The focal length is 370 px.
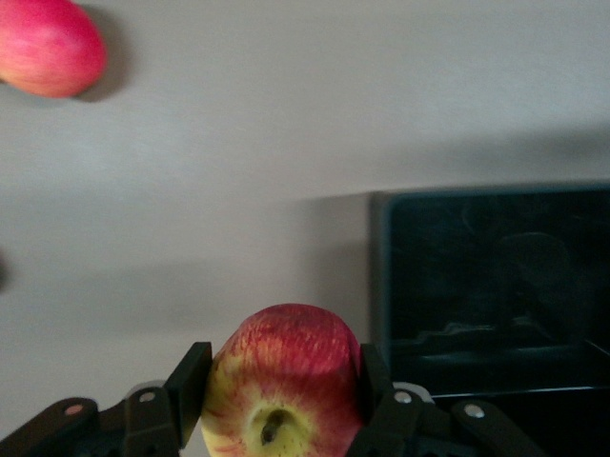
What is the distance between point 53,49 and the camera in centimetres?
25.5

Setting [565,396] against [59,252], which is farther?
[565,396]

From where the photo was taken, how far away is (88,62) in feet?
0.911

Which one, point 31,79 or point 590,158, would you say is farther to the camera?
point 590,158

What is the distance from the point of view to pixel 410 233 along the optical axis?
351mm

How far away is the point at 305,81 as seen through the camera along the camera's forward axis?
321 millimetres

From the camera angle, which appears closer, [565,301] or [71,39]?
[71,39]

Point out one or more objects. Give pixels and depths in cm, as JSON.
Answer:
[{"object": "apple", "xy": [281, 382], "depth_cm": 12.6}]

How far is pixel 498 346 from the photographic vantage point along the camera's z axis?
377mm

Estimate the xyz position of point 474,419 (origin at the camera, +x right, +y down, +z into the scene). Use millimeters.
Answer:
(46, 52, 101)

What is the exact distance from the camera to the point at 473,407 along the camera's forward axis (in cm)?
10.6

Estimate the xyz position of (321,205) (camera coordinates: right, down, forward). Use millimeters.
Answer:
(13, -26, 345)

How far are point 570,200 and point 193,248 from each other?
1.181ft

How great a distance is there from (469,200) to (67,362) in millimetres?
431

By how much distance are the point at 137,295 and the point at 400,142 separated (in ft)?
0.953

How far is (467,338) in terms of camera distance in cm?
37.5

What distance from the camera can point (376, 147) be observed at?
1.097 feet

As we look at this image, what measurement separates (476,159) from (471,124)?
32 mm
